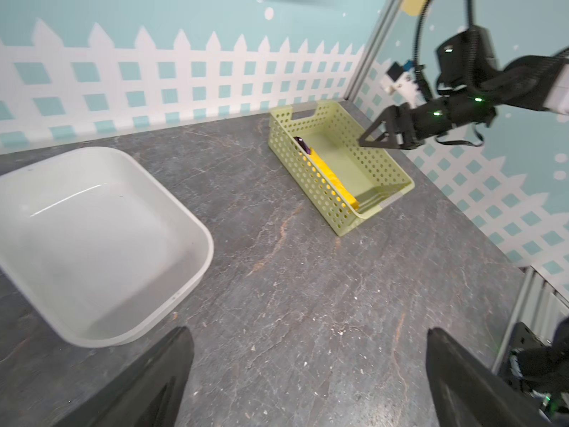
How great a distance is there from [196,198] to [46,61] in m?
0.272

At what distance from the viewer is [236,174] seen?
1.619ft

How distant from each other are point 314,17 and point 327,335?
2.106 ft

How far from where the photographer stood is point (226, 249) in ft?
1.321

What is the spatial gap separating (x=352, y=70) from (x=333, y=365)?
79.8 centimetres

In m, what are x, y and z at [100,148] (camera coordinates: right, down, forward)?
(-0.260, -0.087, 0.365)

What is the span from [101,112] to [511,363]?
0.867 m

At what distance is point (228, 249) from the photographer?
1.322ft

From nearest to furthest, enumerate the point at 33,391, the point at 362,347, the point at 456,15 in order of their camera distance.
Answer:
the point at 33,391 → the point at 362,347 → the point at 456,15

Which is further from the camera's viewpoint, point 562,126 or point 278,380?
point 562,126

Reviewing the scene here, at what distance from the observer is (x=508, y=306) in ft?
1.604

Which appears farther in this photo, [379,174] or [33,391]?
[379,174]

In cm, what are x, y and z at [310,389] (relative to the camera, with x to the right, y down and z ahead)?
(3.8, 22.1, 32.5)

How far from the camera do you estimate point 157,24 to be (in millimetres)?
413

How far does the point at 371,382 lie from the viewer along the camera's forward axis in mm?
345

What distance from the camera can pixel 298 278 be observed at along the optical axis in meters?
0.405

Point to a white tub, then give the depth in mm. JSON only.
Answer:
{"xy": [83, 237], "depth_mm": 358}

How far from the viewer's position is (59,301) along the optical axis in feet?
1.000
